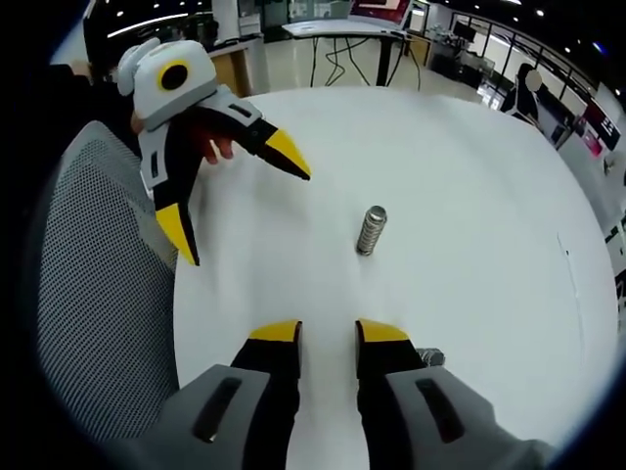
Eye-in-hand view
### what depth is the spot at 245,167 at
The distance between the lens and the spot at 245,167 is 25.0 cm.

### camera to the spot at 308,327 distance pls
The range from the camera to the spot at 308,327 is 15.4 cm.

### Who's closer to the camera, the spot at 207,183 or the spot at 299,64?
Between the spot at 207,183 and the spot at 299,64, the one closer to the camera is the spot at 207,183.

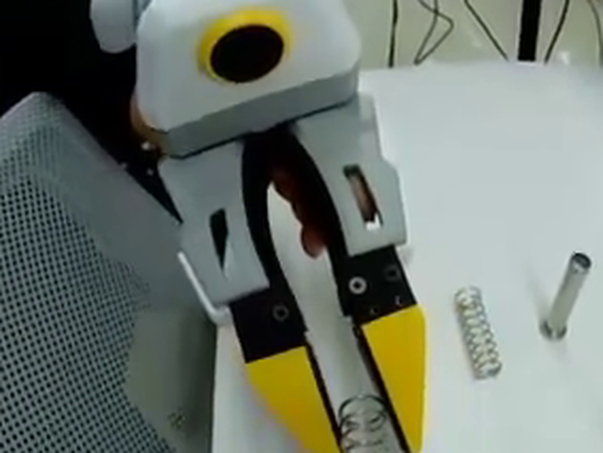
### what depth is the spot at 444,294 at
The distance between the lens and the spot at 444,294 is 26.2 cm.

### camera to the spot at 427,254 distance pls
The range from the camera to the spot at 427,254 is 28.9 cm.

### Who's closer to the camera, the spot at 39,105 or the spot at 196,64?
Between the spot at 39,105 and the spot at 196,64, the one closer to the camera is the spot at 196,64.

